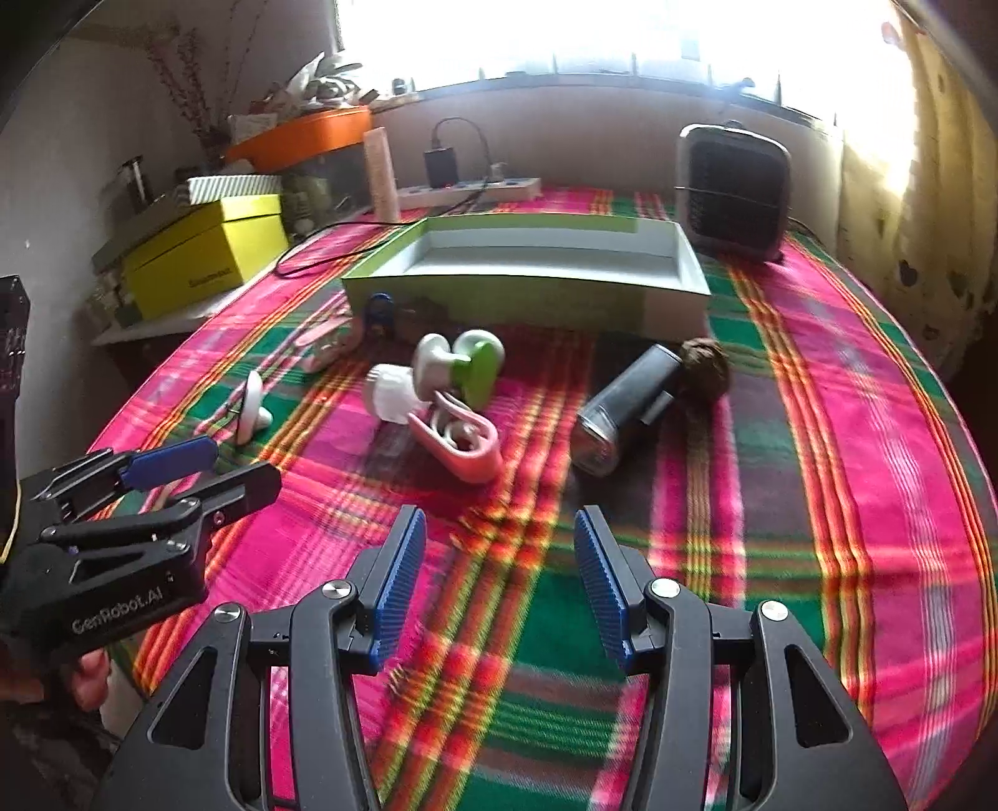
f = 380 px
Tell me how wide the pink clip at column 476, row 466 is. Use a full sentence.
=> The pink clip at column 476, row 466 measures 2.5 centimetres across.
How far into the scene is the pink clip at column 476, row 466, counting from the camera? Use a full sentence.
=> Along the camera's viewing axis, the pink clip at column 476, row 466 is 14.6 centimetres out.
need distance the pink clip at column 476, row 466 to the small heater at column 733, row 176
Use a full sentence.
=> The pink clip at column 476, row 466 and the small heater at column 733, row 176 sit about 34.7 centimetres from each other.
